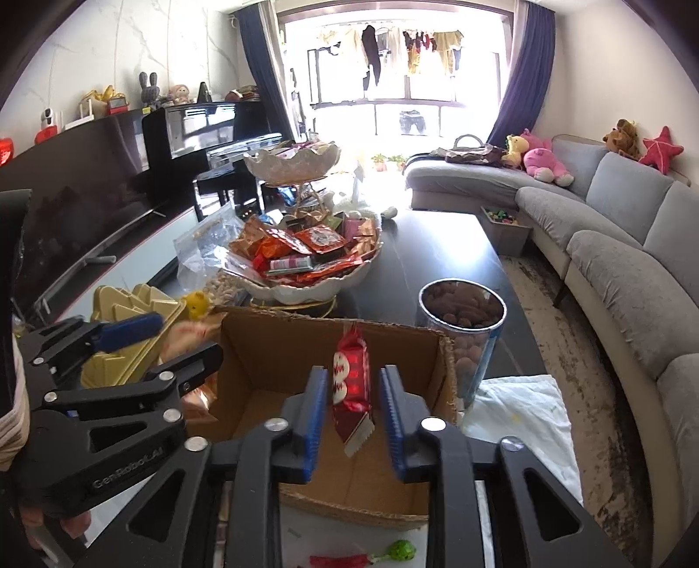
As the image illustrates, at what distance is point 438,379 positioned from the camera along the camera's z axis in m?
0.212

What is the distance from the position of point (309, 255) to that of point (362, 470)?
1.071 ft

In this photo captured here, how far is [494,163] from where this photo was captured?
64.78 inches

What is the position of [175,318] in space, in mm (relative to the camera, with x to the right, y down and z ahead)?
(-255, 25, 326)

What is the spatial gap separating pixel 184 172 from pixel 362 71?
2.408 m

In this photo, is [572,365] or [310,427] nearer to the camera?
[310,427]

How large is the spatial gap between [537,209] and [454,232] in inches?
32.53

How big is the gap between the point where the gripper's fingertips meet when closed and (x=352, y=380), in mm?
16

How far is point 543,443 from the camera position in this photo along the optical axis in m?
0.240

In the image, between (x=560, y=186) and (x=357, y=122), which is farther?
(x=357, y=122)

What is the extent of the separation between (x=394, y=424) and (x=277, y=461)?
0.126ft

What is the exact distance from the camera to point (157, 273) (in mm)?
1166

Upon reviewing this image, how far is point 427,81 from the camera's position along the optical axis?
8.781 ft

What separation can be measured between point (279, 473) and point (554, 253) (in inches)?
55.04

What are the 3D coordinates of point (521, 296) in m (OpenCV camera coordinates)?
(0.801, -0.019, 1.112)

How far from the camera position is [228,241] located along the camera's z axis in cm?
52.1

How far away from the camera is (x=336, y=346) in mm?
242

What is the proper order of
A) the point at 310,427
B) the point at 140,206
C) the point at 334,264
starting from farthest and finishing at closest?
1. the point at 140,206
2. the point at 334,264
3. the point at 310,427

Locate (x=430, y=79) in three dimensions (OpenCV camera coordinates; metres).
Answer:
(1.011, -2.938, 2.565)

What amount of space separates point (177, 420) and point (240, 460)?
3.5 centimetres

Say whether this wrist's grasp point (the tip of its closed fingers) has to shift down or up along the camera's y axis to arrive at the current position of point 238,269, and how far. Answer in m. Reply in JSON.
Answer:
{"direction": "up", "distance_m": 0.087}

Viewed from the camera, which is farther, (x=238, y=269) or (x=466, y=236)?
(x=466, y=236)

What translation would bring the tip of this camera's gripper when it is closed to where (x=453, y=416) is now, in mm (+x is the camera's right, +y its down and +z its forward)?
(61, 36, 21)

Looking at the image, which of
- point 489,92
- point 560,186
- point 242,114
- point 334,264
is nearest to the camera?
point 334,264

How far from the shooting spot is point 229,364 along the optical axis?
28.1cm

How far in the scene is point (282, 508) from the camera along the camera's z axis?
217 mm

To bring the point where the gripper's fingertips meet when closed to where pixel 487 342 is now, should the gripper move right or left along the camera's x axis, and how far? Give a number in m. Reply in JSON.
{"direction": "right", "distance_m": 0.127}
